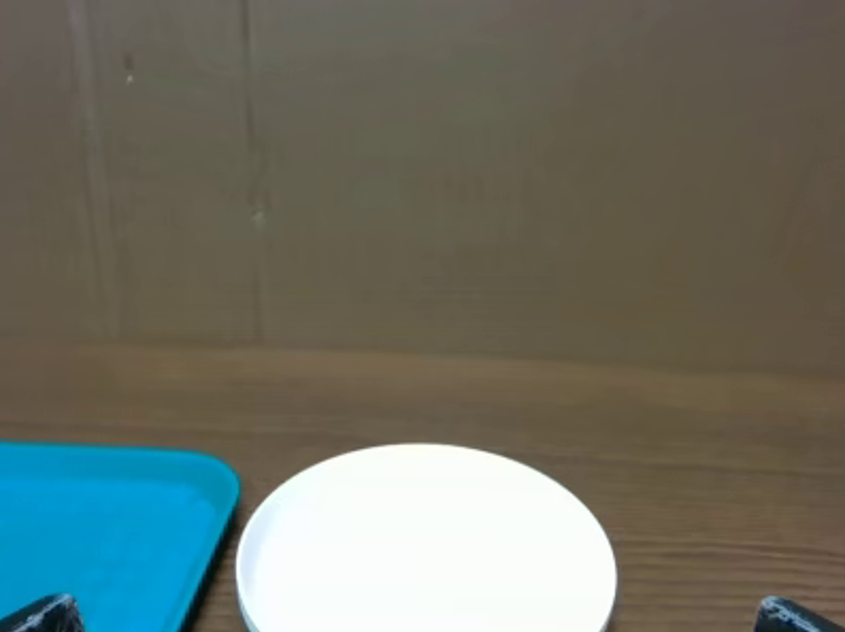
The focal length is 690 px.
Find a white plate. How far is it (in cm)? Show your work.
Pixel: (426, 573)
Edge pixels: (237, 575), (616, 575)
Apparent span = 616 - 237 = 379 px
True span ~ 18.0 cm
Depth = focal length * true span / apparent span = 690 * 18.0 / 379 = 32.8 cm
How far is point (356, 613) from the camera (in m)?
0.328
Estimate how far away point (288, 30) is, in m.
0.532
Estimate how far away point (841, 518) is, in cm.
41.7
